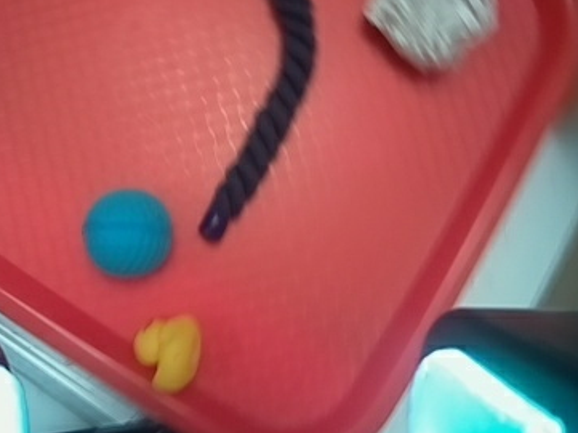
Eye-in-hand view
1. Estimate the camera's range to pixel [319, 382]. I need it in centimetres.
about 29.5 centimetres
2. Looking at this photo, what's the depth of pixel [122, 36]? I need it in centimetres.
about 27.9 centimetres
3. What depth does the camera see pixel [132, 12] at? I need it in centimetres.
about 28.0 centimetres
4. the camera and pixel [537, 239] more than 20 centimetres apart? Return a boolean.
true
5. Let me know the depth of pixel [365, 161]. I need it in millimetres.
about 301 millimetres
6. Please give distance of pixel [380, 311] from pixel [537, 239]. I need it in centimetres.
about 9.7 centimetres
